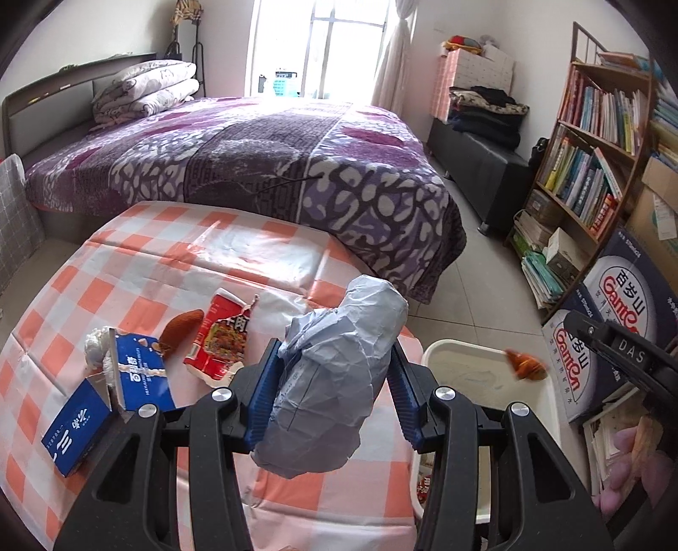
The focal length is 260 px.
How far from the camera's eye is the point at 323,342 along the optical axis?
9.2cm

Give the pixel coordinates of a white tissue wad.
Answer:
(95,343)

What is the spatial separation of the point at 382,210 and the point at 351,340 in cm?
39.4

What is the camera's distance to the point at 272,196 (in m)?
0.46

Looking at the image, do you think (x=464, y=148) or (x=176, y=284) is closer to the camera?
(x=176, y=284)

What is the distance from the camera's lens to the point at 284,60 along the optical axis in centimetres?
182.8

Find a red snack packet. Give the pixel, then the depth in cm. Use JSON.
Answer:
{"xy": [220, 335], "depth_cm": 21.7}

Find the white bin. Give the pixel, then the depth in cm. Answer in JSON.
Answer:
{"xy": [466, 360], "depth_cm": 30.6}

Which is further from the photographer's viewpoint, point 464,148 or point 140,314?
point 464,148

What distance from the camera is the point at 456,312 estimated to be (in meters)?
0.71

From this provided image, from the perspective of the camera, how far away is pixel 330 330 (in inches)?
3.74

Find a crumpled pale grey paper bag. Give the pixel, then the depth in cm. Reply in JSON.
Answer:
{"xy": [335, 382], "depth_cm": 8.6}

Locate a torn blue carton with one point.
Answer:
[80,428]

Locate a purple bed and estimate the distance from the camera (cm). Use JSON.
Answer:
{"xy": [254, 157], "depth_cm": 44.7}

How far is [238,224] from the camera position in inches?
16.42

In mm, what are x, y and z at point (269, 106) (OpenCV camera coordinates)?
(-310, -840, 1025)

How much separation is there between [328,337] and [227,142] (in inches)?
22.52

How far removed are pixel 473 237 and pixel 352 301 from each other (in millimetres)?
1162

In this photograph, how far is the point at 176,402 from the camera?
0.664 ft

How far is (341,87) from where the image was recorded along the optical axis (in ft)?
6.40

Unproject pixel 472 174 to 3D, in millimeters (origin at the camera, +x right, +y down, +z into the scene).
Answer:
(735, -563, 1164)

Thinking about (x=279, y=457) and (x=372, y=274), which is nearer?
(x=279, y=457)

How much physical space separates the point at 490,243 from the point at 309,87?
6.919ft
